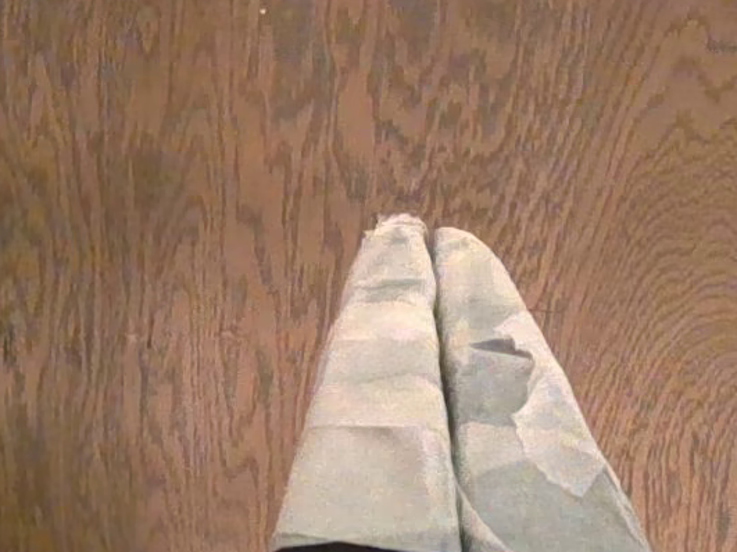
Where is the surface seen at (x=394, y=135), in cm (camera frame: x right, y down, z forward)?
(1.5, -8.8, 56.6)

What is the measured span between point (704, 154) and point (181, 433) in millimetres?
376

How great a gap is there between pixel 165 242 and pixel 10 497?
19.0cm

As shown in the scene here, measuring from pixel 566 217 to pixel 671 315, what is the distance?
0.303 ft

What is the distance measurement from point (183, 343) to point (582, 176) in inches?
10.73

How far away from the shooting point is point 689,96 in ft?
1.889

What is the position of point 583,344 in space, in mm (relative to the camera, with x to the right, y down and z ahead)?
(135, 44, 572)

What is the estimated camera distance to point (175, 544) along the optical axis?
0.559 meters

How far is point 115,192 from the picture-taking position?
0.558 metres

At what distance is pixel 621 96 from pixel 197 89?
267 millimetres

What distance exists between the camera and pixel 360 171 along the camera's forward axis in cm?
56.5

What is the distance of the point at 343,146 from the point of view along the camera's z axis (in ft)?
1.852

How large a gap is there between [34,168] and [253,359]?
18.3cm

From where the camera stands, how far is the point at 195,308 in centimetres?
56.0

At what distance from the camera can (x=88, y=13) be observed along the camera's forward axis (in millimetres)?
558

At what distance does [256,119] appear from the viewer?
22.13 inches

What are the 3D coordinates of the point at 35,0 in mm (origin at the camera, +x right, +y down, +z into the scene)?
(-209, -172, 556)

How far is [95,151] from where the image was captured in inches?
21.94
